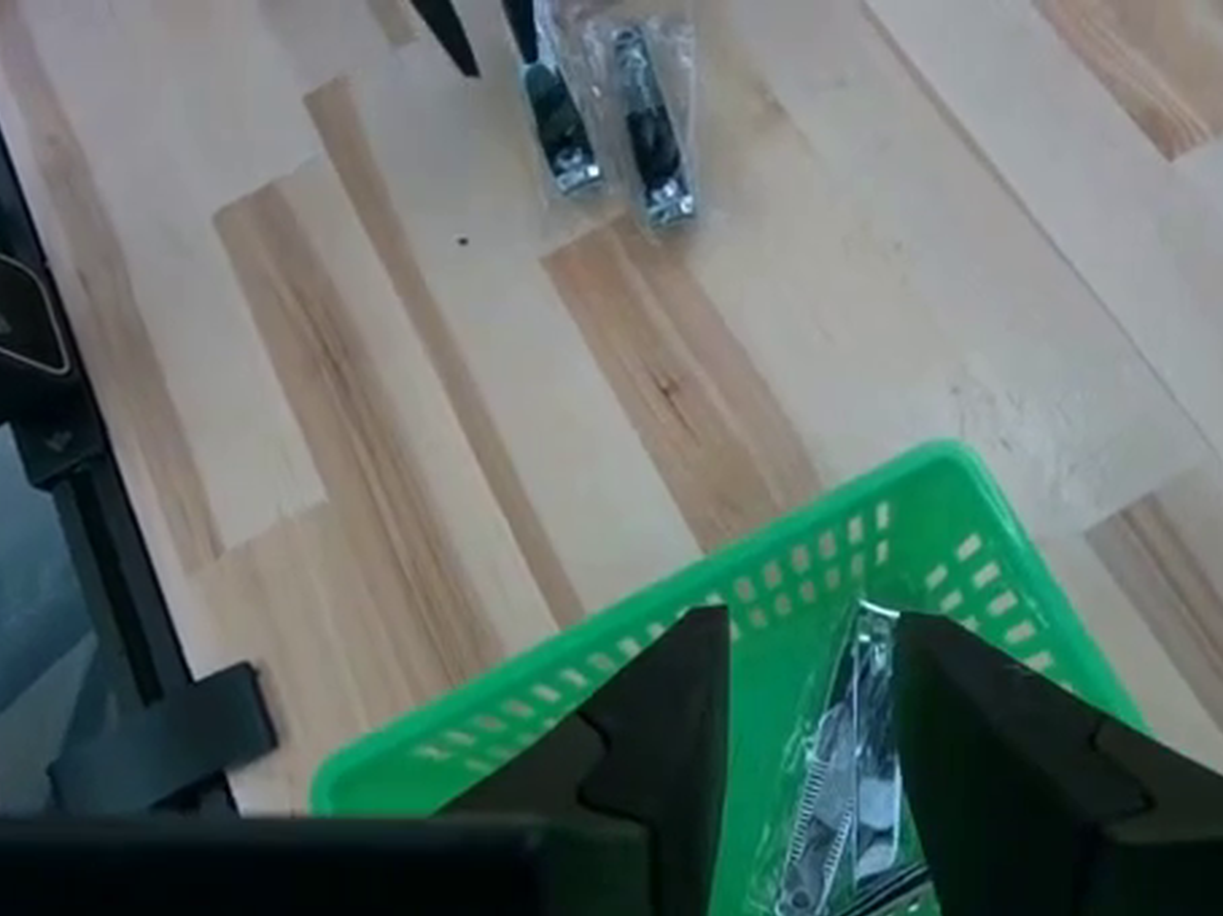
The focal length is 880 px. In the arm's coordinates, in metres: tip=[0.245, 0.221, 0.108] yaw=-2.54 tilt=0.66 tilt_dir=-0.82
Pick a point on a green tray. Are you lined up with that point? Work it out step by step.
Green tray: at (774, 680)
Going straight down, the gripper lands at: (826, 693)
Offset right in the image ≈ -0.014 m
Offset up in the image ≈ 0.003 m
Image right, in the arm's axes = (cos(yaw), sin(yaw)) = (cos(-2.54), sin(-2.54)) = (-0.824, -0.566)
Image up, in the arm's axes = (-sin(yaw), cos(yaw)) = (0.566, -0.824)
Move = offset right × image right + offset up × image up = -0.014 × (-0.824, -0.566) + 0.003 × (0.566, -0.824) = (0.013, 0.005) m
Target = tip + move = (0.245, 0.221) + (0.013, 0.005) = (0.258, 0.226) m
Length of the move = √(0.013² + 0.005²) = 0.014 m
Lined up (within 0.02 m)? 0.014 < 0.02, so yes
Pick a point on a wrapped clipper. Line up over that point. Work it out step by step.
Wrapped clipper: at (849, 742)
Going straight down, the gripper lands at: (826, 693)
Offset right in the image ≈ 0.005 m
Offset up in the image ≈ -0.012 m
Image right, in the arm's axes = (cos(yaw), sin(yaw)) = (cos(-2.54), sin(-2.54)) = (-0.824, -0.566)
Image up, in the arm's axes = (-sin(yaw), cos(yaw)) = (0.566, -0.824)
Move = offset right × image right + offset up × image up = 0.005 × (-0.824, -0.566) + (-0.012) × (0.566, -0.824) = (-0.011, 0.007) m
Target = tip + move = (0.245, 0.221) + (-0.011, 0.007) = (0.234, 0.228) m
Length of the move = √((-0.011)² + 0.007²) = 0.013 m
Lined up to begin with (within 0.02 m)? 0.013 < 0.02, so yes
